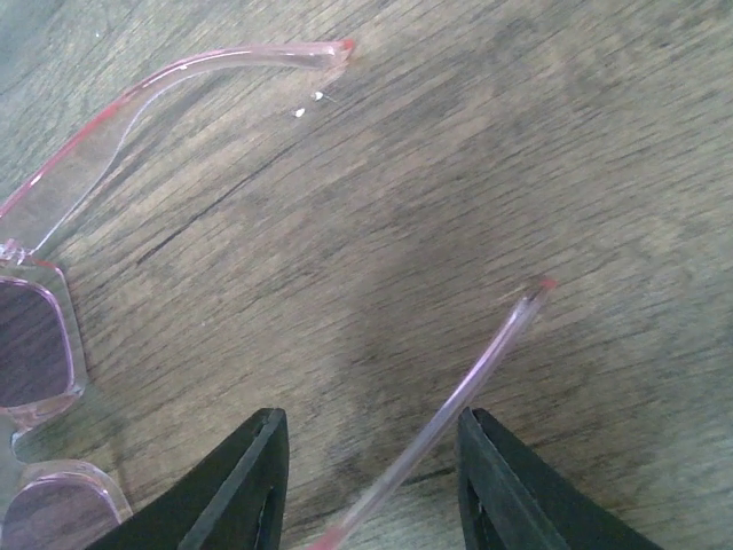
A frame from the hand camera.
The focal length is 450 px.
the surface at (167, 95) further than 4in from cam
Yes
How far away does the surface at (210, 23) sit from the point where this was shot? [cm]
Its depth is about 17.1cm.
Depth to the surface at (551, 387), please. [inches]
I'd say 4.0in.
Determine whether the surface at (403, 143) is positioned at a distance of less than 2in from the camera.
No
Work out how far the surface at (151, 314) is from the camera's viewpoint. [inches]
6.2in.
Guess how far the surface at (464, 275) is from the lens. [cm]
Maybe 11.4cm.
